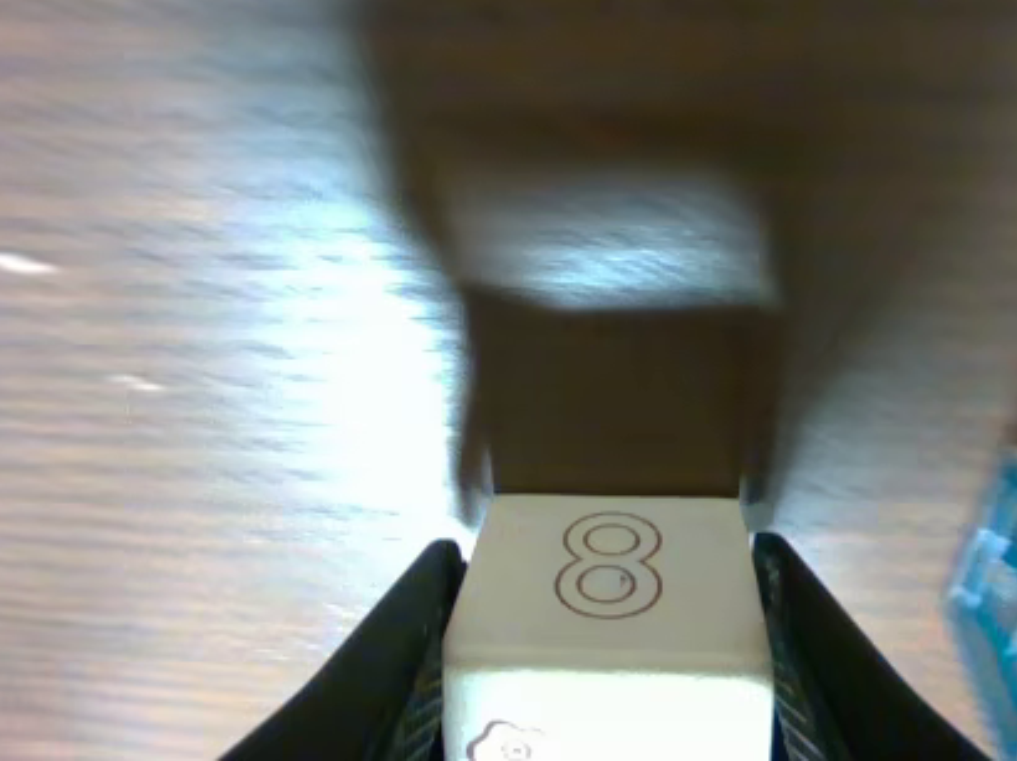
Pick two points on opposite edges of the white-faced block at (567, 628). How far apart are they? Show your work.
Physical size ≈ 2.9 cm
Endpoints: (447, 628), (765, 628)
Apparent size = 765 - 447 = 318 px
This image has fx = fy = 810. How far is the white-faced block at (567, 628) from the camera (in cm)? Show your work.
Distance = focal length · physical size / apparent size = 810 · 2.9 / 318 = 7.4 cm
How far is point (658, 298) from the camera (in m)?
0.083
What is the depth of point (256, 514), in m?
0.102
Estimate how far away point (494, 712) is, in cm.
7.1
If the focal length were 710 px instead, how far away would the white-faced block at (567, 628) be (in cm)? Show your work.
Distance = focal length · physical size / apparent size = 710 · 2.9 / 318 = 6.5 cm
